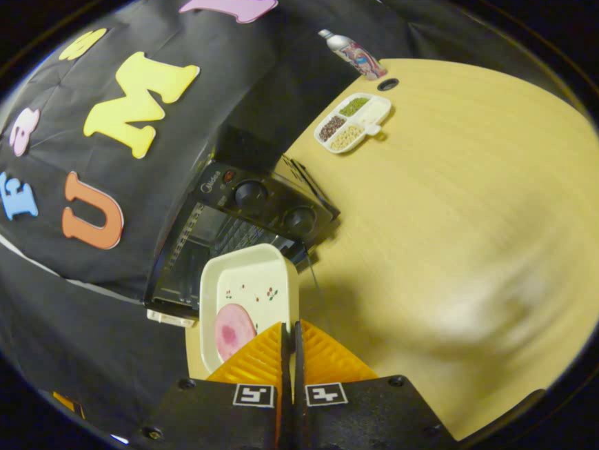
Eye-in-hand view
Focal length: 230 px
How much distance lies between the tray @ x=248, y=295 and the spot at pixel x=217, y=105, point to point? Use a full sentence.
The segment joining the tray @ x=248, y=295 and the spot at pixel x=217, y=105 has a length of 55.9 cm.
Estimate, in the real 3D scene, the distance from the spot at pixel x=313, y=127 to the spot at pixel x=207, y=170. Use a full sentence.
A straight line from the spot at pixel x=313, y=127 to the spot at pixel x=207, y=170 would be 41.1 cm long.
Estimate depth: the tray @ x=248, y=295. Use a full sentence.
The estimated depth of the tray @ x=248, y=295 from the camera is 19.2 cm.
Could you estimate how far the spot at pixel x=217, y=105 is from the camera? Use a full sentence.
The scene depth at the spot at pixel x=217, y=105 is 48.3 cm.
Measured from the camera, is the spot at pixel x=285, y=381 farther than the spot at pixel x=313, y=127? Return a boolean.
False
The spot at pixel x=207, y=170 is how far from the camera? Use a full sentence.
Relative to the camera, the spot at pixel x=207, y=170 sits at a depth of 20.0 cm.
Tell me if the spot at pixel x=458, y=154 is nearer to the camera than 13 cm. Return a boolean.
False
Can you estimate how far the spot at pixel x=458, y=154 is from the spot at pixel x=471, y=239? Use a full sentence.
Taking depth into account, the spot at pixel x=471, y=239 and the spot at pixel x=458, y=154 are 12.2 cm apart.
